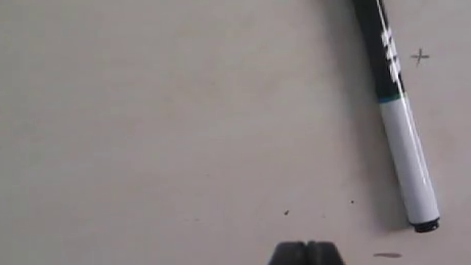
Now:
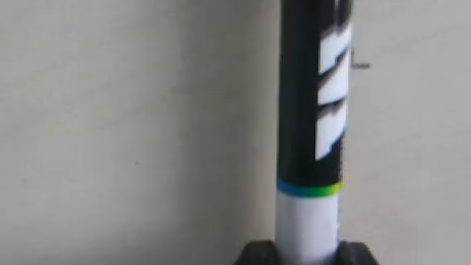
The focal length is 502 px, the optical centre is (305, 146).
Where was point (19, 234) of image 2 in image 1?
[262, 139]
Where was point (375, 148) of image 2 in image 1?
[433, 97]
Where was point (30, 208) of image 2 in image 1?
[269, 125]
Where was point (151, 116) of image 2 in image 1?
[329, 79]
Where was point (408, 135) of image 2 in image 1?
[449, 91]
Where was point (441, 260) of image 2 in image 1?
[469, 160]
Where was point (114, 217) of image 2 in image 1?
[307, 131]
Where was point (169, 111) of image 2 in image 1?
[337, 77]
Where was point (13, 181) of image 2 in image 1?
[263, 111]
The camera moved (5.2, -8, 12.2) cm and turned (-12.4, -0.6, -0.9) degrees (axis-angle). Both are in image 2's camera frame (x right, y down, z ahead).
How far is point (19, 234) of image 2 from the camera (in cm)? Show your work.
In image 1: (262, 139)
Lens distortion: small
Corrected for the turn = (262, 139) rotated by (12.4, 0.6, 0.9) degrees = (267, 28)
Shift in x = 267 − 19 = 248 px
Pixels from centre = 267 − 305 = -38 px
Depth = (focal length × move right − pixels from centre × move ahead) ÷ shift = (502 × 5.2 − (-38) × 12.2) ÷ 248 = (2610.4 − (-463.6)) ÷ 248 = 3074 ÷ 248 = 12.4 cm
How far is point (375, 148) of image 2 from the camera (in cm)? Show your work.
In image 1: (433, 97)
Lens distortion: small
Corrected for the turn = (433, 97) rotated by (12.4, 0.6, 0.9) degrees = (446, -15)
Shift in y = -15 − 148 = -163 px
Pixels from centre = -15 − 146 = -161 px
Depth = (focal length × move down − pixels from centre × move ahead) ÷ shift = (502 × (-8) − (-161) × 12.2) ÷ (-163) = (-4016 − (-1964.2)) ÷ (-163) = -2051.8 ÷ (-163) = 12.6 cm
